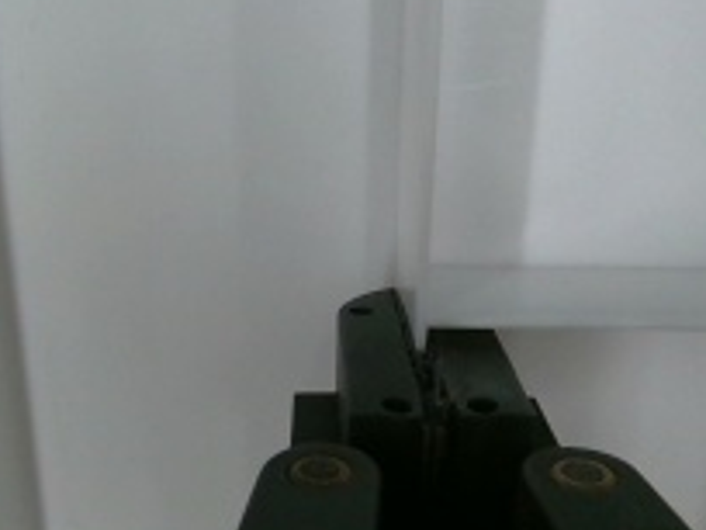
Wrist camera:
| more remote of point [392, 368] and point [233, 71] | Point [233, 71]. |
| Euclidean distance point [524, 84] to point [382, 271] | 51mm. |
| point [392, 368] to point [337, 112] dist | 90mm. |
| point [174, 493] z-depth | 196mm. |
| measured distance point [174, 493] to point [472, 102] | 124mm. |
